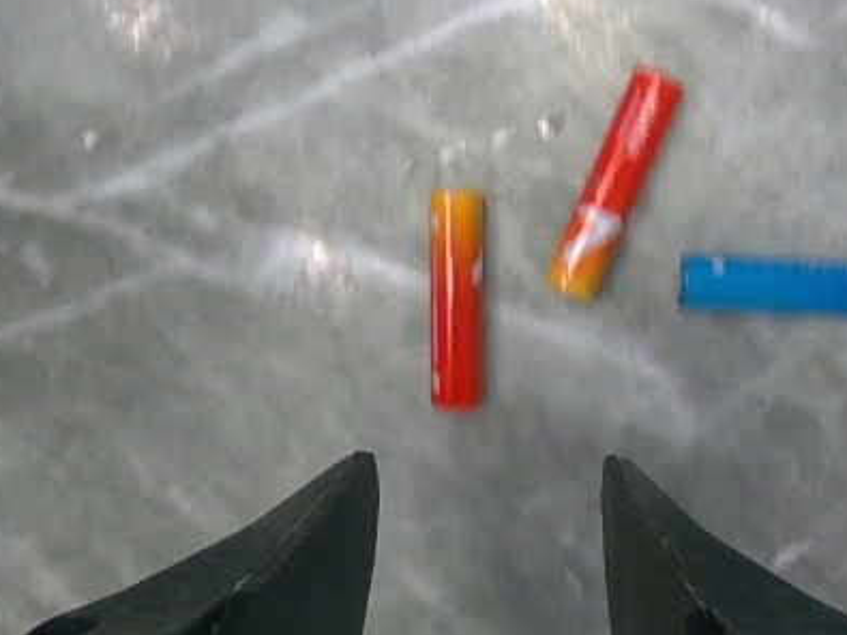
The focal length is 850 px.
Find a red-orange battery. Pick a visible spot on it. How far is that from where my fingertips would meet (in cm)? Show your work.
Where the fingertips would meet: pixel (485, 478), depth ≈ 14.9 cm
Red-orange battery: pixel (592, 237), depth ≈ 15.7 cm
Ahead = object depth - fingertip depth = 15.7 - 14.9 = 0.8 cm
Right of the fingertips ≈ 2.0 cm
Down from the fingertips ≈ -4.4 cm
Total distance = √(ahead² + right² + down²) = √(0.8² + 2.0² + (-4.4)²) = 4.9 cm
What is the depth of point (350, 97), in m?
0.165
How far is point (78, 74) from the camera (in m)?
0.170
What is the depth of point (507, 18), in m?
0.159
